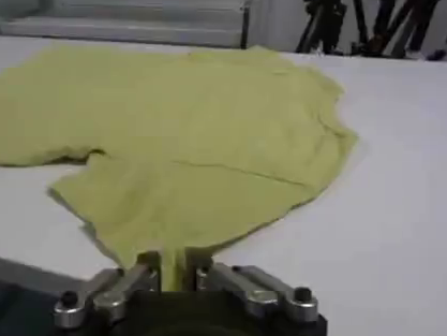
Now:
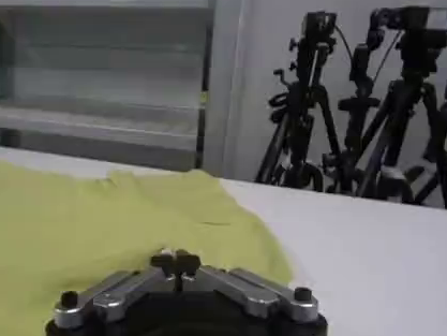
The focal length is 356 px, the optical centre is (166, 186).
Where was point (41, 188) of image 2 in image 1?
[146, 62]
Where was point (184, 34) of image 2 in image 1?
out of view
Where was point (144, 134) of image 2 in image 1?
[190, 33]
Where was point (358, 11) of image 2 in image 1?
out of view
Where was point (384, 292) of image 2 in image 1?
[400, 100]
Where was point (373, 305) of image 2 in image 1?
[393, 105]
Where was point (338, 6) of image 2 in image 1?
out of view
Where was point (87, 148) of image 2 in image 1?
hidden
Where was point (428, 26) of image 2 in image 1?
out of view
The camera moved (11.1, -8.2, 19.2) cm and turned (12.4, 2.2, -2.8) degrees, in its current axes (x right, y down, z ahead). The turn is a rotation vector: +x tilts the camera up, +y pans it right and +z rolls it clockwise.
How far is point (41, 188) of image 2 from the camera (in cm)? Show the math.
Match in image 1: (146, 62)
Lens distortion: small
Without the rotation = (146, 62) rotated by (-12.4, -2.2, 2.8) degrees = (138, 142)
Parallax in x = 138 - 41 = 97 px
Pixels from centre = 138 - 166 = -28 px
Depth = (focal length * move right - pixels from centre * move ahead) / parallax = (356 * 11.1 - (-28) * 19.2) / 97 = (3951.6 - (-537.6)) / 97 = 4489.2 / 97 = 46.3 cm
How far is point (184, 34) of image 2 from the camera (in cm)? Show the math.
Match in image 1: out of view, so can't triangulate
Depth by eye ~ 124.0 cm
